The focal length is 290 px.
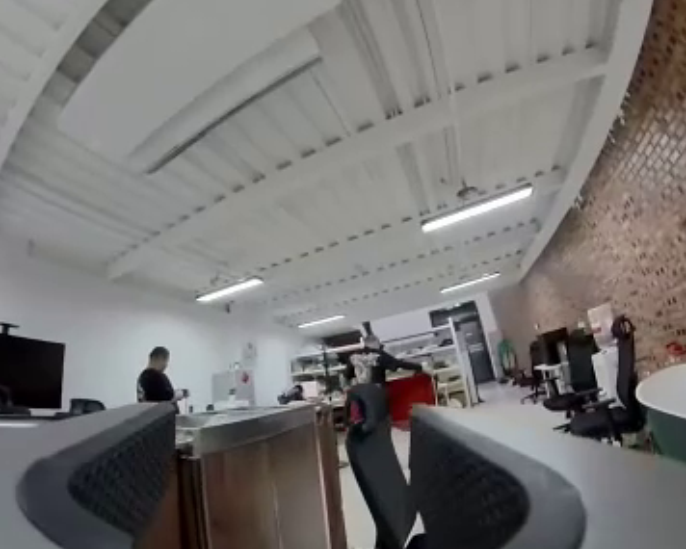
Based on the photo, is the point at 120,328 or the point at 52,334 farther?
the point at 120,328

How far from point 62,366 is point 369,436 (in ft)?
10.913

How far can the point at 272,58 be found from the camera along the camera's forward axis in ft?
3.887

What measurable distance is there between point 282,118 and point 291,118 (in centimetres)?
7.1

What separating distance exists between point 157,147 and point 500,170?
3.339m

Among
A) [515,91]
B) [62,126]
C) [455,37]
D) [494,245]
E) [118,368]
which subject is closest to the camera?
[62,126]

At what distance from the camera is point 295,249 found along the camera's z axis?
396.9cm

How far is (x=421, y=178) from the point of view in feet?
9.657

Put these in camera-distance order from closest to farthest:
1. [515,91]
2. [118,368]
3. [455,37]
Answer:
[455,37], [515,91], [118,368]

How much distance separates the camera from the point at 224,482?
0.728 metres

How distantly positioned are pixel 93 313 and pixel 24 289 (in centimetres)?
97.3

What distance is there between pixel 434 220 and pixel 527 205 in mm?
2031

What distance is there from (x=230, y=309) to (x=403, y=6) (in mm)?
5574

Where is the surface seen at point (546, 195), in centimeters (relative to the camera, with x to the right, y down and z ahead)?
(292.3, -107.3, 373.5)

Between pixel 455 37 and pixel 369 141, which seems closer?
pixel 455 37

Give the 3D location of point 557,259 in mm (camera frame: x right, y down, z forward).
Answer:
(3246, -197, 3987)

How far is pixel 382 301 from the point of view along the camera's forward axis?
6.120 meters

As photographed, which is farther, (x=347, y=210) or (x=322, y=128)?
(x=347, y=210)

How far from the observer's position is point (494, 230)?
4570 mm

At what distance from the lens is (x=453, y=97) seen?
6.040 feet

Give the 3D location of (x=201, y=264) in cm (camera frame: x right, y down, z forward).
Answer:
(-200.6, -12.5, 380.0)

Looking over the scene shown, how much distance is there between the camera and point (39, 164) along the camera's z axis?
4.968ft

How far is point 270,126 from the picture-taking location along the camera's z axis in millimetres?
1944
